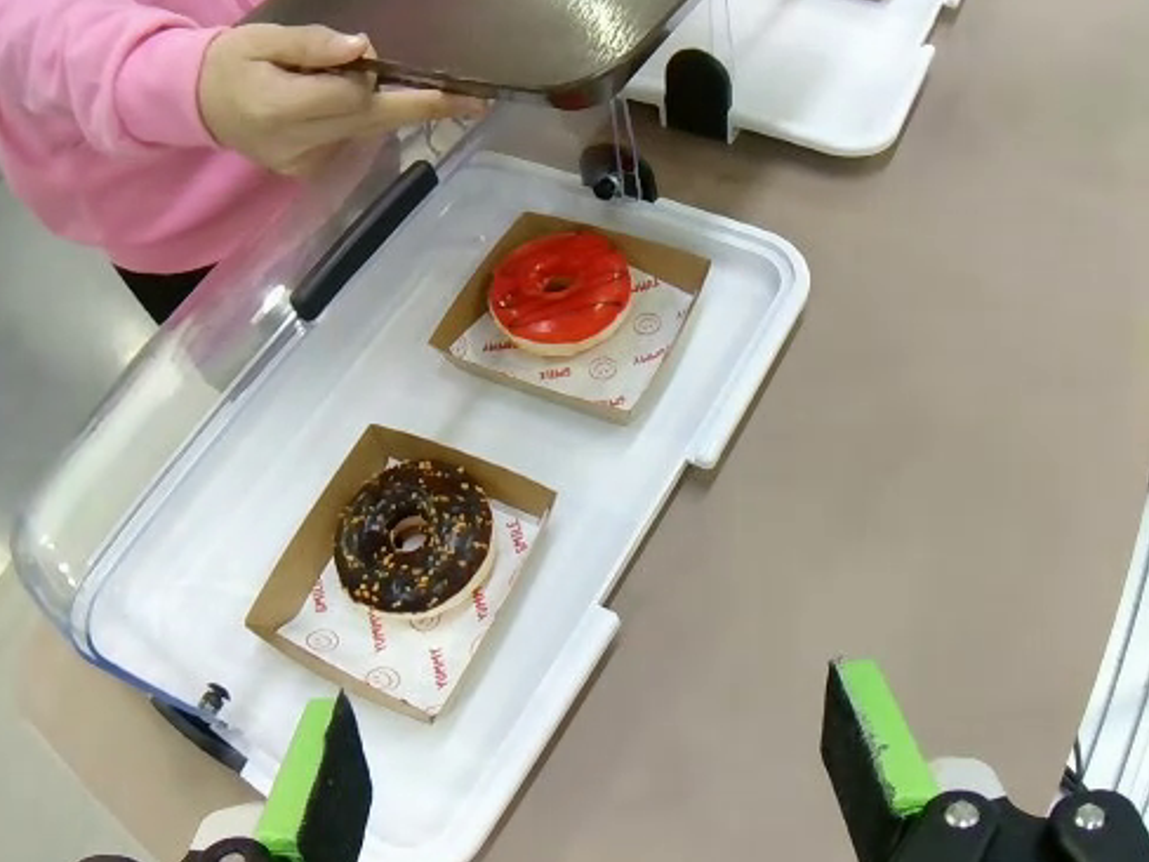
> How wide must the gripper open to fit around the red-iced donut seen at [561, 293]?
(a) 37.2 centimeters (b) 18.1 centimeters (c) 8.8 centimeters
c
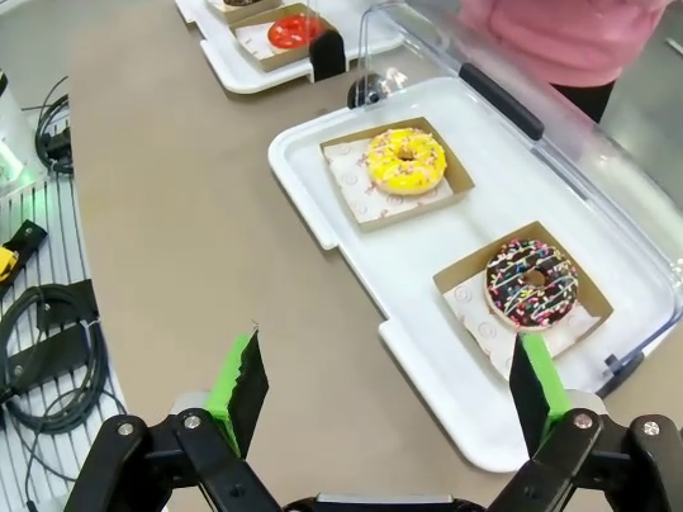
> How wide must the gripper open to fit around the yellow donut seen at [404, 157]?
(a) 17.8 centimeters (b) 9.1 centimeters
b
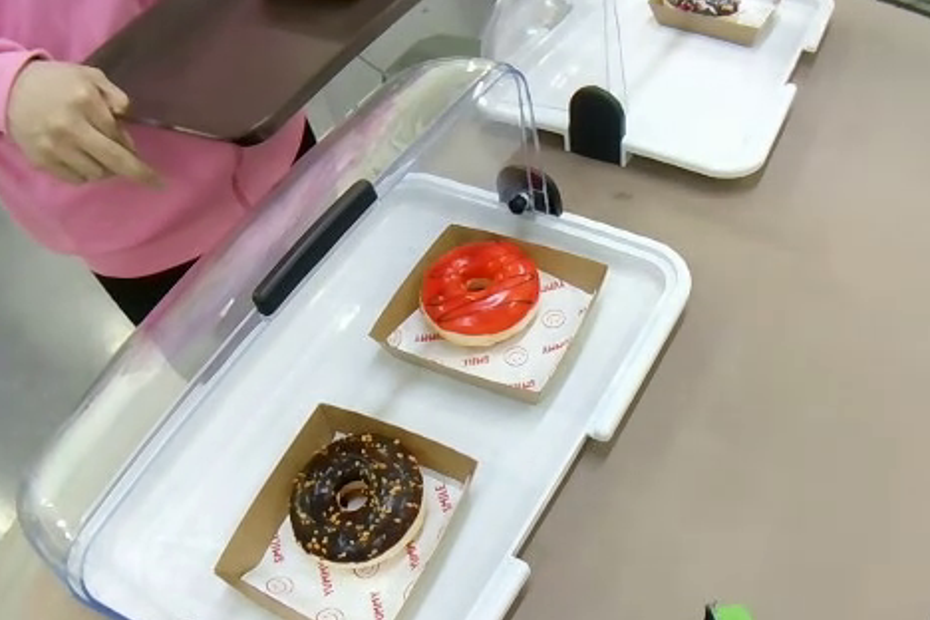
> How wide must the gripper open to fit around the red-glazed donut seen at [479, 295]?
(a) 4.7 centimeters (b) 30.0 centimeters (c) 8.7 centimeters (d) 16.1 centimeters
c
